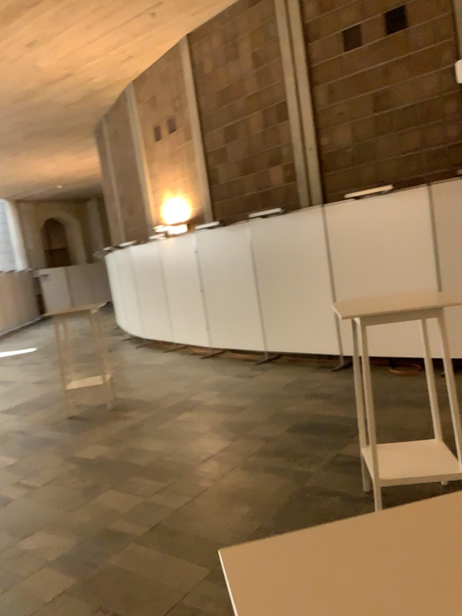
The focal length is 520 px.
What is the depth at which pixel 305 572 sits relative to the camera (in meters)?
0.63

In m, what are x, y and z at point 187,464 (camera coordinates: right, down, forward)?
(-0.32, 1.23, 3.89)

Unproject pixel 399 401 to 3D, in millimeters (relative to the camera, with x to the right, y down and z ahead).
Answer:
(1481, 879, 4520)

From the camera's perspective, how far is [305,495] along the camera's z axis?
10.4 feet

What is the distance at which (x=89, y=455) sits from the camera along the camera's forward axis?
4371mm

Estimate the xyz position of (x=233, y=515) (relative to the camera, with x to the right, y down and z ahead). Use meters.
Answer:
(0.02, 1.28, 3.09)

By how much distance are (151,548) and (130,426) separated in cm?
218

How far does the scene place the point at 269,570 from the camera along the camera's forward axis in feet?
2.08

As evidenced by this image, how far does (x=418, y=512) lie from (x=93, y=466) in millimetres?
3777

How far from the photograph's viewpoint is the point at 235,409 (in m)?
4.98

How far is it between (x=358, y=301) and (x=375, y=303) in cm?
9

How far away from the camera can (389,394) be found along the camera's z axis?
15.7ft

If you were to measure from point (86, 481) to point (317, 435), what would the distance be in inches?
70.8

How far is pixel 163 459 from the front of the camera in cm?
404

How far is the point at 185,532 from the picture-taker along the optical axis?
9.72 ft

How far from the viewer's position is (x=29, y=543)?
3.07 meters
